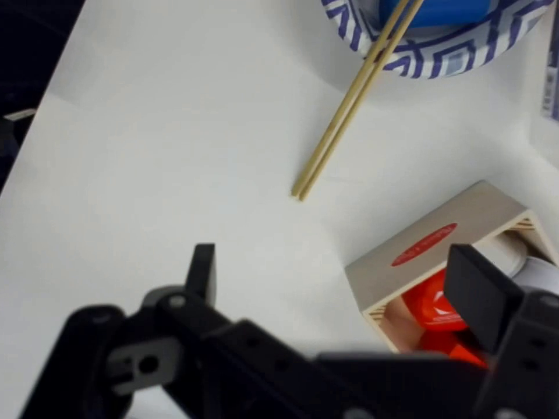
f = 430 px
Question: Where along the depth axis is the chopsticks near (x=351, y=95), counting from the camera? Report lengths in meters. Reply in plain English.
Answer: That's 0.302 m.

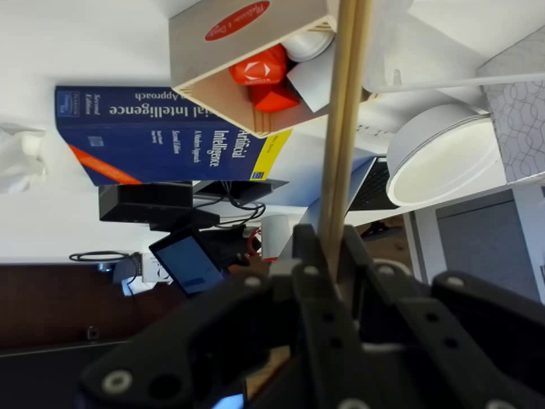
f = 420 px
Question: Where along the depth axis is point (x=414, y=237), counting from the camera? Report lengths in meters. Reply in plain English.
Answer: That's 3.790 m.

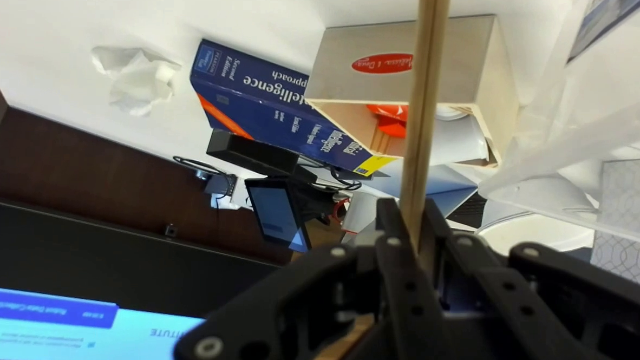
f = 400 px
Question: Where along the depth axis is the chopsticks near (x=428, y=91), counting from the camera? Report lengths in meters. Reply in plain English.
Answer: That's 0.135 m.

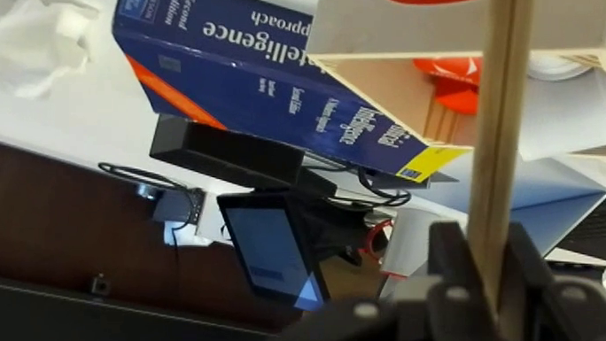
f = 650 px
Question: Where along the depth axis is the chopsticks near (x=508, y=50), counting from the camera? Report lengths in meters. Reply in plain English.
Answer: That's 0.134 m.

